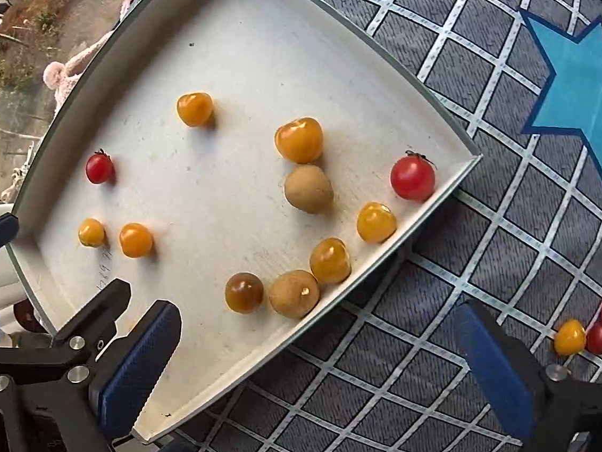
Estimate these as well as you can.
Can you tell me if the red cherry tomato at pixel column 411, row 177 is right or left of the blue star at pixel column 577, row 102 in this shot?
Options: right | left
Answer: left
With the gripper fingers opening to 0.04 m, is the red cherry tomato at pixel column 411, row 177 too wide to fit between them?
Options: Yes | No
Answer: No
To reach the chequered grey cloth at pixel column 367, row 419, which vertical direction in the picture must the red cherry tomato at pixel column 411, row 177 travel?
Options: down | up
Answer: down
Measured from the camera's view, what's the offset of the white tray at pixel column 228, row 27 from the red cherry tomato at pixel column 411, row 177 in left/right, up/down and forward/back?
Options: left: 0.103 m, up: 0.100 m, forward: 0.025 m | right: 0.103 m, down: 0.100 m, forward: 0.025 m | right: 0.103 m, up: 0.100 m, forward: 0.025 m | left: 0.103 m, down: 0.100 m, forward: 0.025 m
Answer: left: 0.103 m, up: 0.100 m, forward: 0.025 m
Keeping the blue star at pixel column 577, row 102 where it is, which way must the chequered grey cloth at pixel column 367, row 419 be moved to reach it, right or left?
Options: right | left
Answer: right
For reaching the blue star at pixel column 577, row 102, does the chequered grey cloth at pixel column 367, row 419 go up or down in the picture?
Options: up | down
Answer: up
